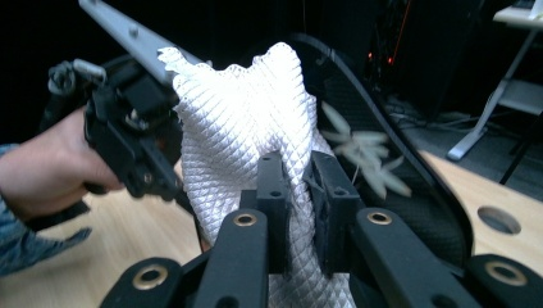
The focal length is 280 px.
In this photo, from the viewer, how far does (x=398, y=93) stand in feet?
6.330

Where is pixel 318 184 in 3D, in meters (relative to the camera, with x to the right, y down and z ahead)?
(0.015, 0.009, 0.089)

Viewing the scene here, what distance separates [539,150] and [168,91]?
7.067ft

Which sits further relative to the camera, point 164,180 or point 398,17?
point 398,17

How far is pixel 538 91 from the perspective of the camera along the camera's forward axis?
1.427 m

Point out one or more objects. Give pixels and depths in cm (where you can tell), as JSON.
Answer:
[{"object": "tray", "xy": [389, 186]}, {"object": "cloth", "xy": [245, 122], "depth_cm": 11.2}]

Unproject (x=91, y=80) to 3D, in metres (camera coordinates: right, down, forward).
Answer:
(-0.141, -0.059, 0.217)

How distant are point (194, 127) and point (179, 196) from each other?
12.2cm

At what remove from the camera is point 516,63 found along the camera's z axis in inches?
56.81

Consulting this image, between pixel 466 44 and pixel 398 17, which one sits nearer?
pixel 466 44

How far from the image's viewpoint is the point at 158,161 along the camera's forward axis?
0.204 metres

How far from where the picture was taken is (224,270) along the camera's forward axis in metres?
0.054

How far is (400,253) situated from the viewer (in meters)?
0.057

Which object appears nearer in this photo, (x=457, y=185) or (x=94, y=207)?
(x=94, y=207)

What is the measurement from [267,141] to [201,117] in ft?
0.088

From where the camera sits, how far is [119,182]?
22.5 cm

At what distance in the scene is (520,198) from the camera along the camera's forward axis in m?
0.408

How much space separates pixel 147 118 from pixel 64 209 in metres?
0.139
